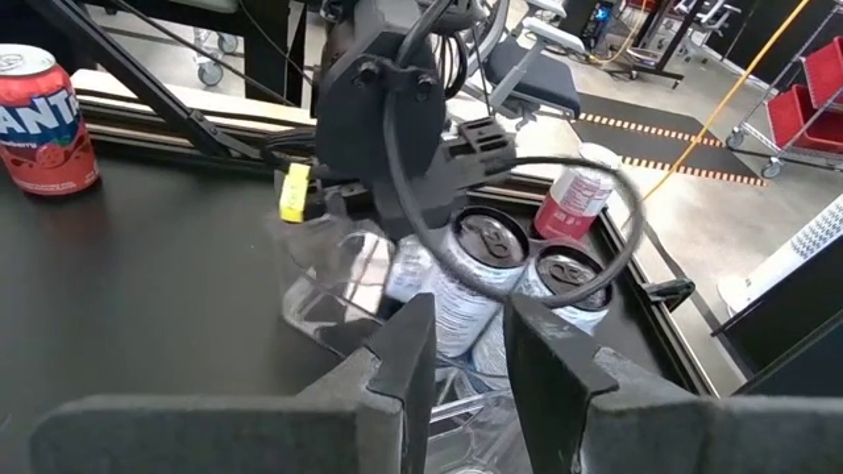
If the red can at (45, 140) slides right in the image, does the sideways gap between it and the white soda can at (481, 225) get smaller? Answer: Yes.
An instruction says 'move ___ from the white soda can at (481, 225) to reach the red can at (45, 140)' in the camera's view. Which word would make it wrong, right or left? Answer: Right.
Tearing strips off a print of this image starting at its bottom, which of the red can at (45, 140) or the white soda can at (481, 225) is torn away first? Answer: The white soda can.
